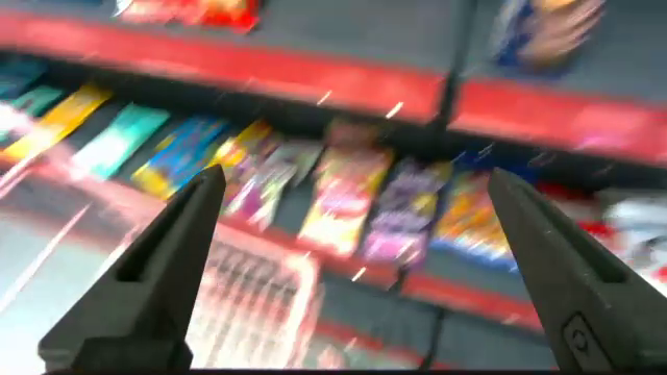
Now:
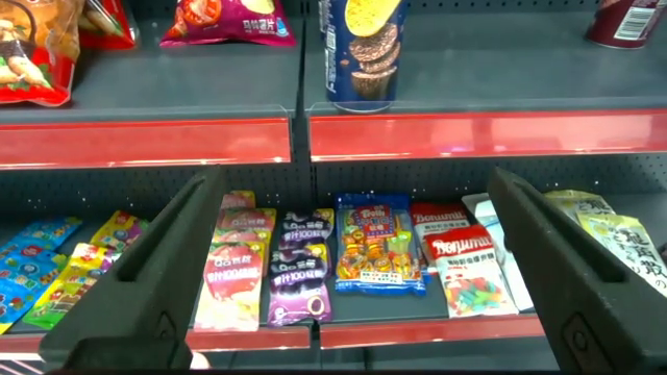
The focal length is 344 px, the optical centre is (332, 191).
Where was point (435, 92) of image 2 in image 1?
[616, 75]
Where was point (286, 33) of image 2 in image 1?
out of view
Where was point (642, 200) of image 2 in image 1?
out of view
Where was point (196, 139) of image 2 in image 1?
[352, 81]
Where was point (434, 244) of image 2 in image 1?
hidden
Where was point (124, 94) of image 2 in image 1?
[298, 26]
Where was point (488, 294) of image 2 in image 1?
hidden
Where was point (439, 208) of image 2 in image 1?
[568, 195]
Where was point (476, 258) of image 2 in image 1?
hidden
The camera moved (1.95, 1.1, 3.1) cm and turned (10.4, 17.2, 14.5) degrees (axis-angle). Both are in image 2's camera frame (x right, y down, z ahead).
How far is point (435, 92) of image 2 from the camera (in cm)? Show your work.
Match in image 1: (616, 75)
Lens distortion: small
With the camera's turn undone = (616, 75) rotated by (-10.4, -17.2, -14.5) degrees = (443, 111)
Parallax in y = 111 − 92 = 19 px
Pixels from centre = 111 − 191 = -80 px
Depth = (focal length × move down − pixels from centre × move ahead) ÷ parallax = (344 × 1.1 − (-80) × 3.1) ÷ 19 = (378.4 − (-248)) ÷ 19 = 626.4 ÷ 19 = 33.0 cm
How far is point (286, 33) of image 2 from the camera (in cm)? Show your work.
Match in image 1: out of view, so can't triangulate
Estimated depth ≈ 42.5 cm
